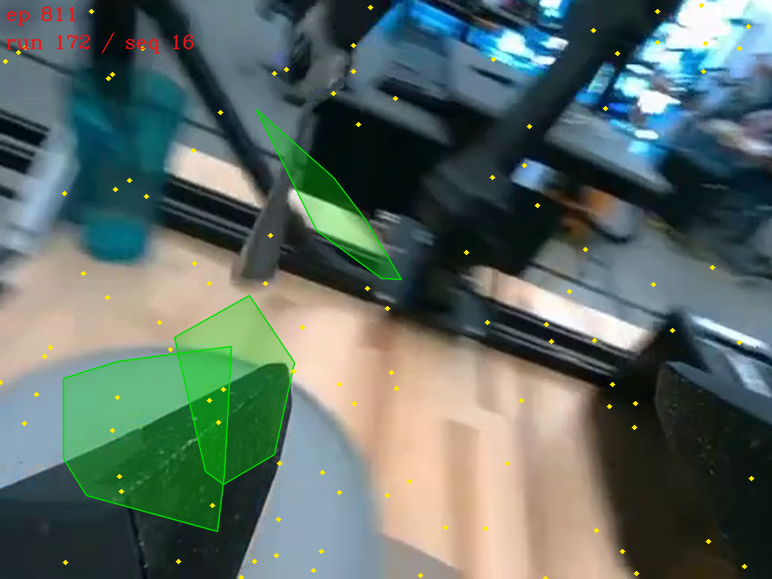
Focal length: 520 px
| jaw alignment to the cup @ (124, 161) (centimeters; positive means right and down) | [-27.4, -0.7] |
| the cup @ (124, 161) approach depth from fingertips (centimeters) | 35.4 |
